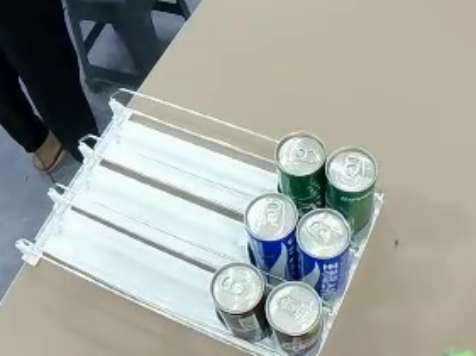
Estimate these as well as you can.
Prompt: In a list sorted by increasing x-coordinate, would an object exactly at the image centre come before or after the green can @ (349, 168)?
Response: before

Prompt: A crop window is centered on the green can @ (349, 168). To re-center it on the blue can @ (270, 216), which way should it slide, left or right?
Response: left

